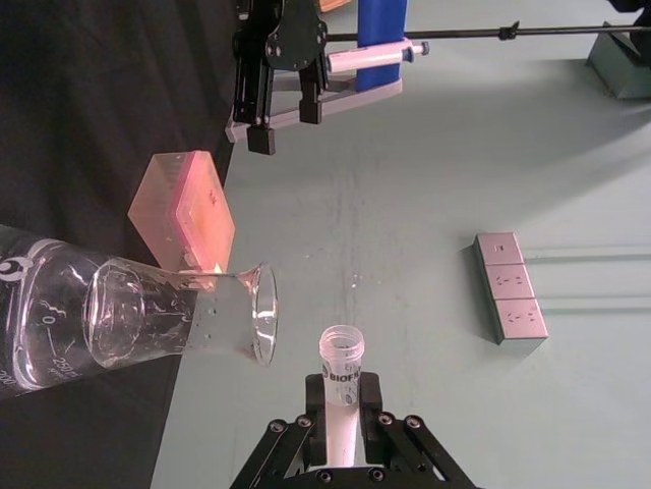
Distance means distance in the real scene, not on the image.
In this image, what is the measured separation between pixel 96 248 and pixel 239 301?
0.648 ft

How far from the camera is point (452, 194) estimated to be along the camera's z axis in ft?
3.36

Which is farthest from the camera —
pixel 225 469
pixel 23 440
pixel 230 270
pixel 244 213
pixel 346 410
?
pixel 244 213

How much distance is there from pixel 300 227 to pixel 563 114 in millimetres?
866

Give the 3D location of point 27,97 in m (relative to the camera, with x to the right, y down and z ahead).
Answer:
(-0.172, -0.086, 0.231)

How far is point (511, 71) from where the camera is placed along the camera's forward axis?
132.1 centimetres

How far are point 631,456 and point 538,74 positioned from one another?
1.13 metres

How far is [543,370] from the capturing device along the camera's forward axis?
75.7 centimetres

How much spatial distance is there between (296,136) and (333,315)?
1.923ft

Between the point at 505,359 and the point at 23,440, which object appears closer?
the point at 23,440

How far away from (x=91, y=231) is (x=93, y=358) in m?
0.16

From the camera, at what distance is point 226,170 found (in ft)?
1.98

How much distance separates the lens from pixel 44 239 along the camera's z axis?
0.573ft

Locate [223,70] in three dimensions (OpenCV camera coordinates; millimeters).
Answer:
(-149, -258, 590)

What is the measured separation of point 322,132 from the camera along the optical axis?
118.5 cm

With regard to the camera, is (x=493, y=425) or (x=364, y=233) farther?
(x=364, y=233)

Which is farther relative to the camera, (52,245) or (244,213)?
(244,213)

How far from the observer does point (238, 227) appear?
3.275 ft

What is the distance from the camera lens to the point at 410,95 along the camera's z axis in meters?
1.27

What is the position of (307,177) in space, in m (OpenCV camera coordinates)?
(-0.045, -0.182, 1.084)

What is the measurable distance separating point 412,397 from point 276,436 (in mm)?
677

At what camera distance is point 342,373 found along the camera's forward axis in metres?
0.15

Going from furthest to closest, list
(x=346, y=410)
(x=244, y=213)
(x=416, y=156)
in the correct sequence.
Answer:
(x=416, y=156) → (x=244, y=213) → (x=346, y=410)
